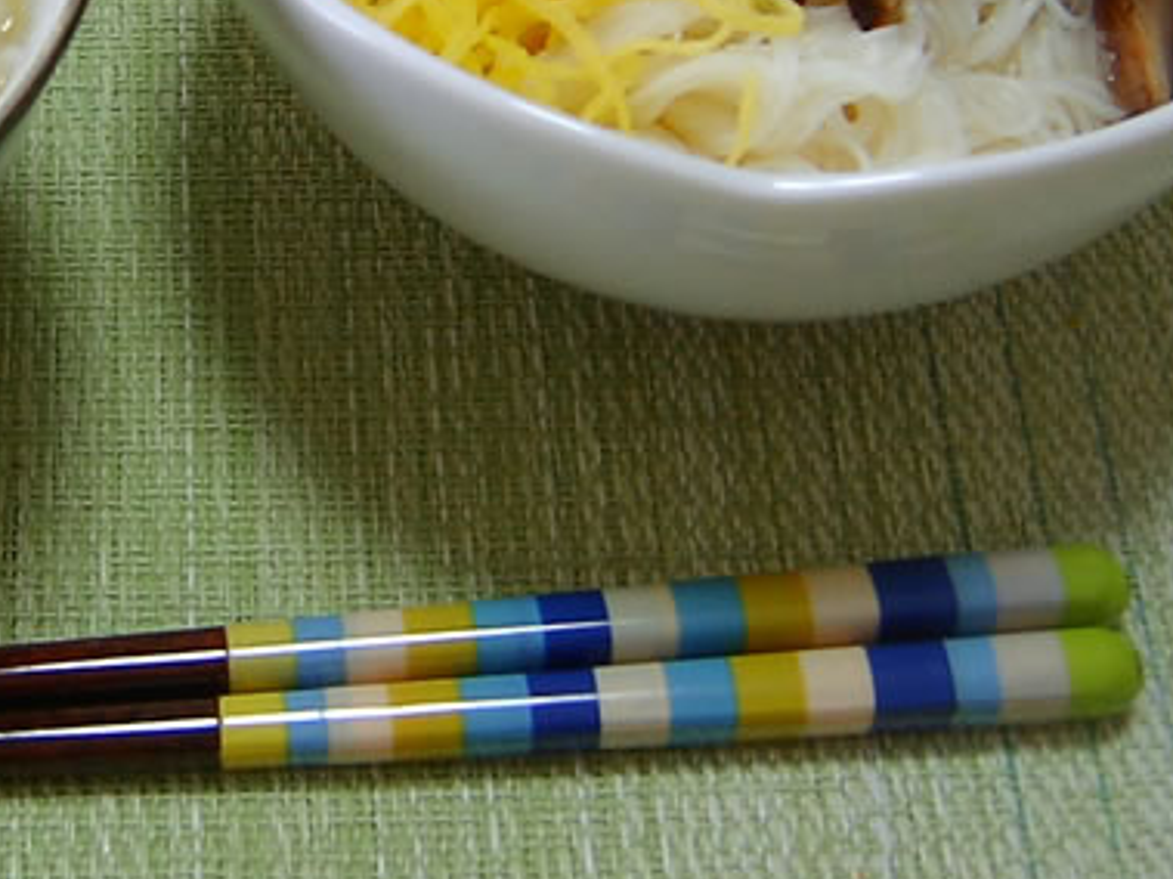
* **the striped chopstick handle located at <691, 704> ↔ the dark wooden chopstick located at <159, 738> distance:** 5.3 centimetres
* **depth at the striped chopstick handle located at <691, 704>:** 28.6 centimetres
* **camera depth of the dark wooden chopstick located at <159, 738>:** 28.5 centimetres
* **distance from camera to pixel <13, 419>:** 31.4 centimetres
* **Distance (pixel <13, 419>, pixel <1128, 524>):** 12.0 centimetres
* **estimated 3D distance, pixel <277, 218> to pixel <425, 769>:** 6.9 centimetres
